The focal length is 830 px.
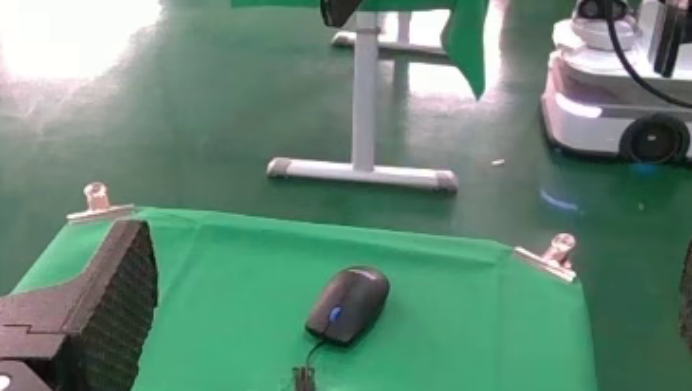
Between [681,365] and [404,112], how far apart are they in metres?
1.27

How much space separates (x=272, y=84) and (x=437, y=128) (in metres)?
0.62

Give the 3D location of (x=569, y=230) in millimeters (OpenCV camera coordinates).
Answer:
(606, 95, 2213)

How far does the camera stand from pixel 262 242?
3.067 ft

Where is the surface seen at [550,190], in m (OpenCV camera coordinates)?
(0.595, -0.013, 2.379)

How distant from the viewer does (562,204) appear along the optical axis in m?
2.32

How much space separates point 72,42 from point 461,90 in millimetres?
1484

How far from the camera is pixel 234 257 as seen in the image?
910mm

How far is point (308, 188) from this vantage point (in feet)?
7.73

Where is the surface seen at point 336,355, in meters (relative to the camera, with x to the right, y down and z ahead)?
(-0.008, 0.153, 0.788)

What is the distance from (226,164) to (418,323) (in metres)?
1.71

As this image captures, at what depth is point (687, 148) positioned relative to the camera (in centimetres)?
241.9

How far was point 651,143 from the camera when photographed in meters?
2.42

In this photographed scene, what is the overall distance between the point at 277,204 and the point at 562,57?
94.9 centimetres

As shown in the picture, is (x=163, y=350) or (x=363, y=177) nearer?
(x=163, y=350)

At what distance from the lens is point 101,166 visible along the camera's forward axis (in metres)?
2.44

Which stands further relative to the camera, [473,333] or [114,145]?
[114,145]

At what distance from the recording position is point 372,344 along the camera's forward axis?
803 mm

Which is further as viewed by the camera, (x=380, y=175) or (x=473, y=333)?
(x=380, y=175)

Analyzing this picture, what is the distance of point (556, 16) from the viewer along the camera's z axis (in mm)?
3527

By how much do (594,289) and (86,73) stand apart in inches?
75.29
